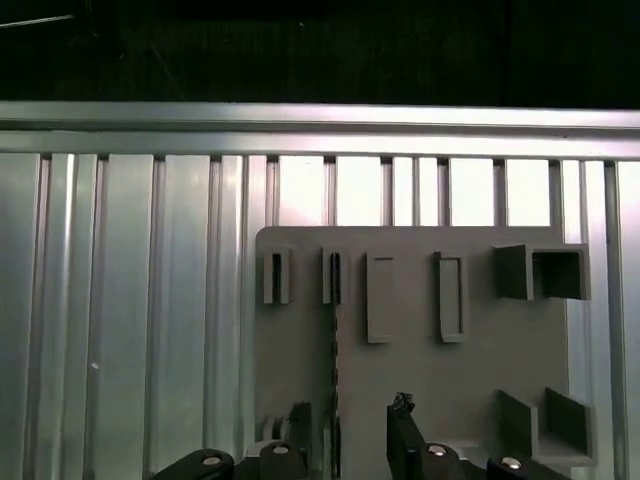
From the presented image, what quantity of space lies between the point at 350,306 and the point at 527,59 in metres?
1.128

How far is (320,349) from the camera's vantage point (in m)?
0.262

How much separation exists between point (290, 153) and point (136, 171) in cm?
10.7

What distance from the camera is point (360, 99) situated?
1073 millimetres

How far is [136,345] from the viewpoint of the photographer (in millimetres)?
265

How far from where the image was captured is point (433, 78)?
108.0cm

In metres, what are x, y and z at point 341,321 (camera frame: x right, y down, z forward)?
(0.014, 0.051, 0.263)

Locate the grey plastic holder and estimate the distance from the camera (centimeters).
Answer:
[412, 388], 26.1 centimeters

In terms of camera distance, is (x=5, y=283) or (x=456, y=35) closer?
(x=5, y=283)

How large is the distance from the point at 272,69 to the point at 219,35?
0.577ft

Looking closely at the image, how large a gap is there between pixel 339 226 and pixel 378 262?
0.035m

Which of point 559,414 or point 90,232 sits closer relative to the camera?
point 559,414

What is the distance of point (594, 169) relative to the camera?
0.278 m

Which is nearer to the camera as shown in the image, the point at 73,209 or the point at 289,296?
the point at 289,296

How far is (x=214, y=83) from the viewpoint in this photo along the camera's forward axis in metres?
1.068

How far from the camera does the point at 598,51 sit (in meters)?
1.078

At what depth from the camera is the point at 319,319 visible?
263 mm

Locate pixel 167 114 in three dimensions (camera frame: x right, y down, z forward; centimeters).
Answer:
(-10.6, -9.0, 27.3)
